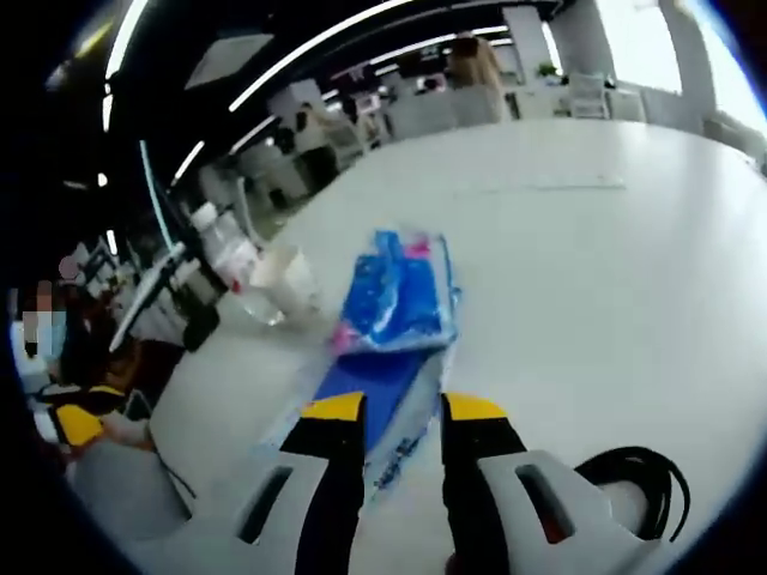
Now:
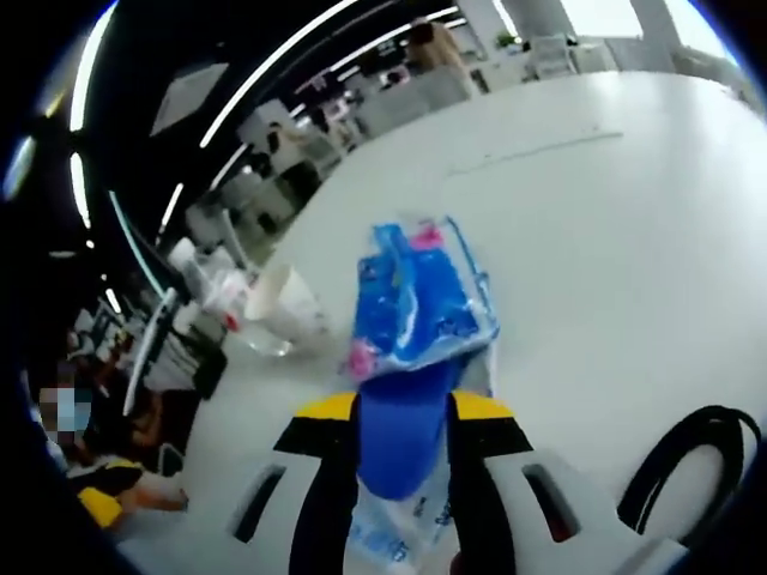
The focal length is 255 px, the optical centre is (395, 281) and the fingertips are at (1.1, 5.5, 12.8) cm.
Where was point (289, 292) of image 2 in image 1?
[293, 271]
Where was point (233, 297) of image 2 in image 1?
[242, 264]
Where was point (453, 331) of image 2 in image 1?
[422, 329]
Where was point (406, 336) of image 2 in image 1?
[382, 323]
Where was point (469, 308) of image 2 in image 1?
[437, 313]
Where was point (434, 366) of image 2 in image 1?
[398, 352]
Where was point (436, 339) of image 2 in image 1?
[405, 332]
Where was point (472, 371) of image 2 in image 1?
[430, 365]
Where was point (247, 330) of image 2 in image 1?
[248, 295]
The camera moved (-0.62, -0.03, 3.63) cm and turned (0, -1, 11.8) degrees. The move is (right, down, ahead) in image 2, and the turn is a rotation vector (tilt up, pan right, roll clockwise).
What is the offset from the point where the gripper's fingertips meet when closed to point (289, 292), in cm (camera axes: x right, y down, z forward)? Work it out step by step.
Same point in image 1: (293, 271)
Lens distortion: small
With the camera's turn undone = (293, 271) rotated by (0, 1, -11.8) degrees = (298, 292)
Disparity in x = 298 - 289 = 9 px, too small to triangulate
Depth by eye: about 19.9 cm
Right of the camera: about -8.8 cm
Down from the camera: about 1.0 cm
Offset = (right, down, depth) - fingertips = (-8.8, 1.0, 19.9) - (1.1, 5.5, 12.8) = (-9.9, -4.5, 7.1) cm
Between the fingers? no
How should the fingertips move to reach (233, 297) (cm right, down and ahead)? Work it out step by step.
Same point in image 1: (242, 264)
Lens distortion: too large to triangulate
Depth by eye: about 22.2 cm
Right of the camera: about -16.6 cm
Down from the camera: about 1.7 cm
Offset = (right, down, depth) - fingertips = (-16.6, 1.7, 22.2) - (1.1, 5.5, 12.8) = (-17.7, -3.8, 9.4) cm
Between the fingers? no
